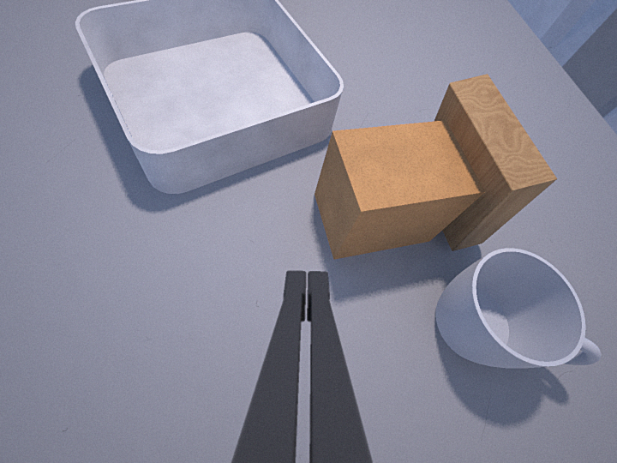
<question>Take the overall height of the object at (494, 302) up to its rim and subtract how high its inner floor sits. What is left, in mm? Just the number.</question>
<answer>69</answer>
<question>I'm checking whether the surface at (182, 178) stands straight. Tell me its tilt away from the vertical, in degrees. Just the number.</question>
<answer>0</answer>
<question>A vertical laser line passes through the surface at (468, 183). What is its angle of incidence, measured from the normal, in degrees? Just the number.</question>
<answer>0</answer>
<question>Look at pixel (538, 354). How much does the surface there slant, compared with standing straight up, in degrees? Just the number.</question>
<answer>3</answer>
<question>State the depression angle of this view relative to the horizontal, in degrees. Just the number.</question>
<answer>63</answer>
